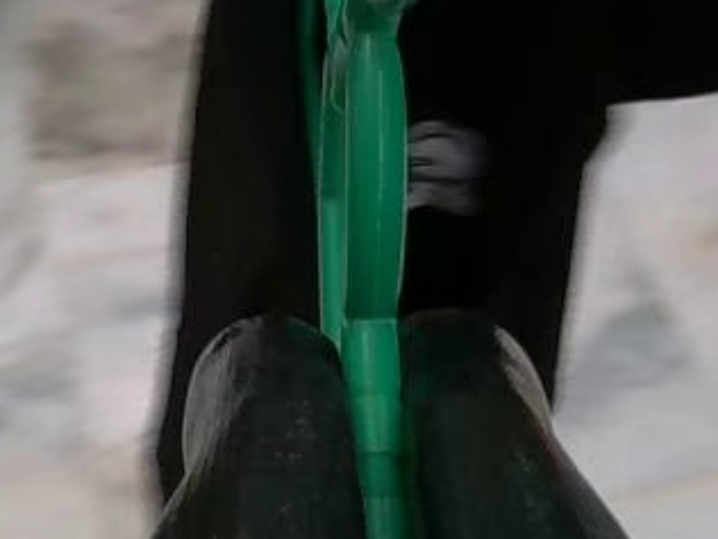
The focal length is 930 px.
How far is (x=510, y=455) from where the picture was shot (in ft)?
0.218

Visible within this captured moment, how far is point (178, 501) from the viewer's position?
6.8 centimetres

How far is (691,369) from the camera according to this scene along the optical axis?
2.932ft

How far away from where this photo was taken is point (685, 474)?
84.9 centimetres

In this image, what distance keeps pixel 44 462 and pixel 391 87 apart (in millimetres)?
841

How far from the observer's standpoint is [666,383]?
2.913 feet

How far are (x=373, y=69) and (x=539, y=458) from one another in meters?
0.039

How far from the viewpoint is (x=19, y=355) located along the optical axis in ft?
2.950

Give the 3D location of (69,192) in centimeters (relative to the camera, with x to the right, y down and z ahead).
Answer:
(-32.2, -8.5, 99.9)

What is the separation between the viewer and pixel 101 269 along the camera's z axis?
0.948m

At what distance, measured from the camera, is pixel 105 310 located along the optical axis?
3.029 feet

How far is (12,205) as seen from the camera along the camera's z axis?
99.2cm

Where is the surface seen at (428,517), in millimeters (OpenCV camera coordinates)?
(5, 18, 65)

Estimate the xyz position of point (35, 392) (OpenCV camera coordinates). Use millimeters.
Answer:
(-319, 121, 879)
